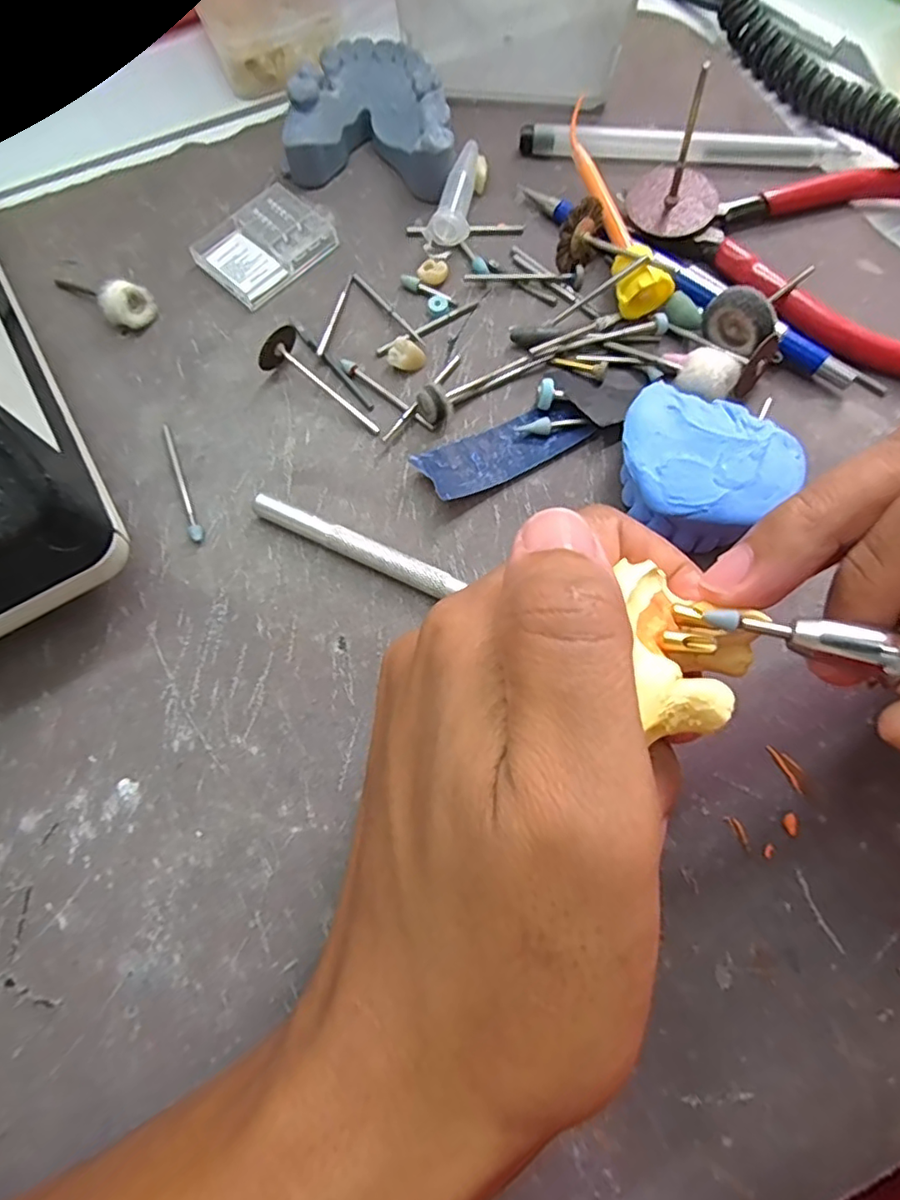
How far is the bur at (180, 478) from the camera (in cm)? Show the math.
Edges: (162, 427), (200, 545)
Actual size ≈ 4.1 cm
Size in the image = √((200 − 162)² + (545 − 427)²) = 124 px
Focal length ≈ 610 px
Distance = focal length × actual size / size in the image = 610 × 4.1 / 124 = 20.2 cm
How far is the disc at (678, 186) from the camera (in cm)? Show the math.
Edges: (710, 62), (623, 211)
Actual size ≈ 5.9 cm
Size in the image = √((710 − 623)² + (211 − 62)²) = 173 px
Distance = focal length × actual size / size in the image = 610 × 5.9 / 173 = 20.8 cm
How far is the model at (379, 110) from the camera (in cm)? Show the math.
Edges: (282, 127), (452, 128)
Actual size ≈ 6.5 cm
Size in the image = √((452 − 282)² + (128 − 127)²) = 170 px
Distance = focal length × actual size / size in the image = 610 × 6.5 / 170 = 23.3 cm
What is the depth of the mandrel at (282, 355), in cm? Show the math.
Edges: (280, 326), (374, 437)
Actual size ≈ 4.9 cm
Size in the image = √((374 − 280)² + (437 − 326)²) = 145 px
Distance = focal length × actual size / size in the image = 610 × 4.9 / 145 = 20.6 cm
